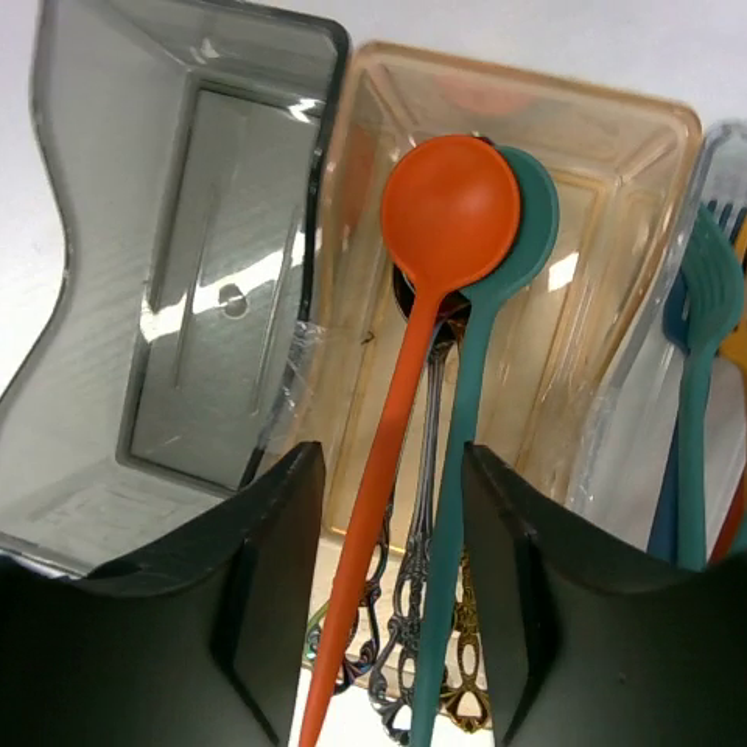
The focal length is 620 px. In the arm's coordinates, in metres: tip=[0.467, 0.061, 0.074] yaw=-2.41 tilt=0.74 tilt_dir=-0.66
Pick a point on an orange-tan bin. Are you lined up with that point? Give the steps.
Orange-tan bin: at (613, 171)
Going straight down, the gripper lands at: (402, 437)
Gap right in the image ≈ 0.060 m
Gap up in the image ≈ 0.075 m
Image right, in the arm's axes = (cos(yaw), sin(yaw)) = (cos(-2.41), sin(-2.41)) = (-0.744, -0.668)
Image up, in the arm's axes = (-sin(yaw), cos(yaw)) = (0.668, -0.744)
Move = gap right × image right + gap up × image up = 0.060 × (-0.744, -0.668) + 0.075 × (0.668, -0.744) = (0.005, -0.096) m
New position = tip + move = (0.467, 0.061) + (0.005, -0.096) = (0.472, -0.035) m
Distance to move = √(0.005² + (-0.096)²) = 0.096 m
Lined up (within 0.02 m)? 0.096 ≥ 0.02, so no
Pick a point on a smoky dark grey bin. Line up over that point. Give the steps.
Smoky dark grey bin: at (67, 343)
Going straight down, the gripper lands at: (402, 437)
Gap right in the image ≈ -0.108 m
Gap up in the image ≈ 0.025 m
Image right, in the arm's axes = (cos(yaw), sin(yaw)) = (cos(-2.41), sin(-2.41)) = (-0.744, -0.668)
Image up, in the arm's axes = (-sin(yaw), cos(yaw)) = (0.668, -0.744)
Move = gap right × image right + gap up × image up = -0.108 × (-0.744, -0.668) + 0.025 × (0.668, -0.744) = (0.097, 0.054) m
New position = tip + move = (0.467, 0.061) + (0.097, 0.054) = (0.564, 0.115) m
Distance to move = √(0.097² + 0.054²) = 0.111 m
Already lined up (within 0.02 m)? 0.111 ≥ 0.02, so no
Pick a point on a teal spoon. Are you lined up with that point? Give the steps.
Teal spoon: at (533, 195)
Going straight down, the gripper lands at: (402, 437)
Gap right in the image ≈ 0.035 m
Gap up in the image ≈ 0.067 m
Image right, in the arm's axes = (cos(yaw), sin(yaw)) = (cos(-2.41), sin(-2.41)) = (-0.744, -0.668)
Image up, in the arm's axes = (-sin(yaw), cos(yaw)) = (0.668, -0.744)
Move = gap right × image right + gap up × image up = 0.035 × (-0.744, -0.668) + 0.067 × (0.668, -0.744) = (0.019, -0.073) m
New position = tip + move = (0.467, 0.061) + (0.019, -0.073) = (0.486, -0.012) m
Distance to move = √(0.019² + (-0.073)²) = 0.075 m
Lined up (within 0.02 m)? 0.075 ≥ 0.02, so no
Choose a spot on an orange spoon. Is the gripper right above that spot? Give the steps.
Orange spoon: at (447, 212)
Going straight down, the gripper lands at: (402, 437)
Gap right in the image ≈ 0.010 m
Gap up in the image ≈ 0.062 m
Image right, in the arm's axes = (cos(yaw), sin(yaw)) = (cos(-2.41), sin(-2.41)) = (-0.744, -0.668)
Image up, in the arm's axes = (-sin(yaw), cos(yaw)) = (0.668, -0.744)
Move = gap right × image right + gap up × image up = 0.010 × (-0.744, -0.668) + 0.062 × (0.668, -0.744) = (0.034, -0.053) m
New position = tip + move = (0.467, 0.061) + (0.034, -0.053) = (0.501, 0.008) m
Distance to move = √(0.034² + (-0.053)²) = 0.063 m
Lined up (within 0.02 m)? 0.063 ≥ 0.02, so no
